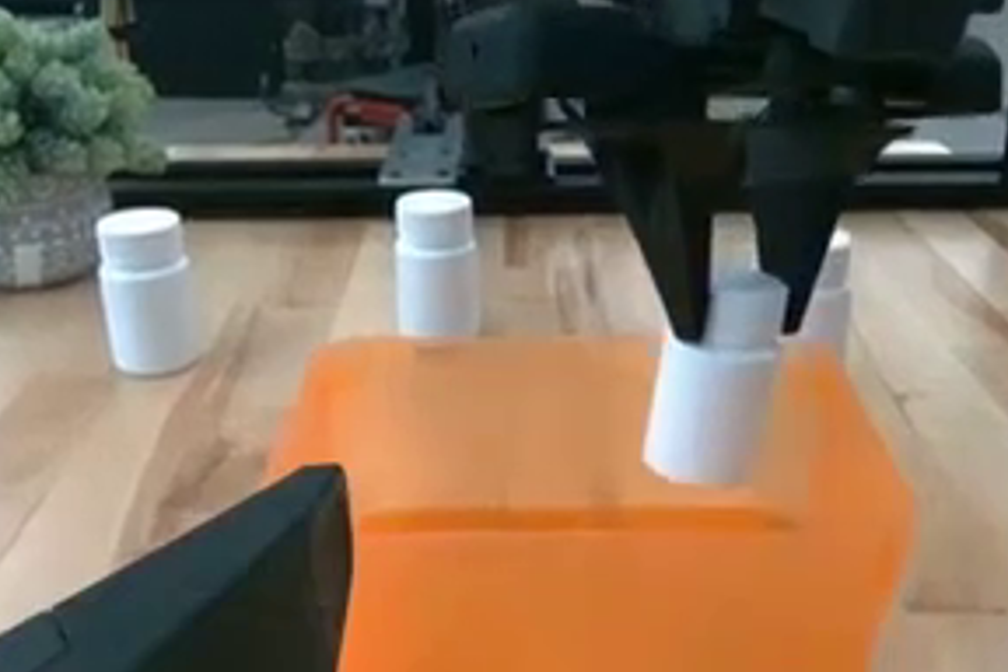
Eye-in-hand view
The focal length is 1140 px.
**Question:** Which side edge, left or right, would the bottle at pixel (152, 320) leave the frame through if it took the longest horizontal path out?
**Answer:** Right

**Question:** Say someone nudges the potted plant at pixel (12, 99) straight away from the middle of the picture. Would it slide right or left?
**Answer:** Left

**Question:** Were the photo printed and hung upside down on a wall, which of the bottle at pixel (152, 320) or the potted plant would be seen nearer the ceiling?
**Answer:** The bottle

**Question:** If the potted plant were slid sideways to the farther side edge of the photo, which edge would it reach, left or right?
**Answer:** Right

